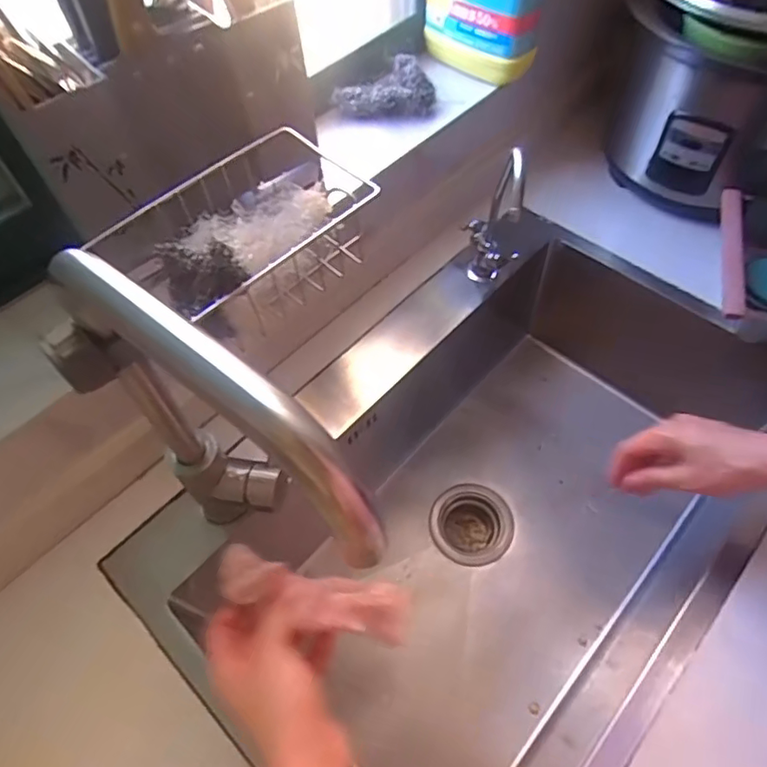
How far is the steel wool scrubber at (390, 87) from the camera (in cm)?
68.1
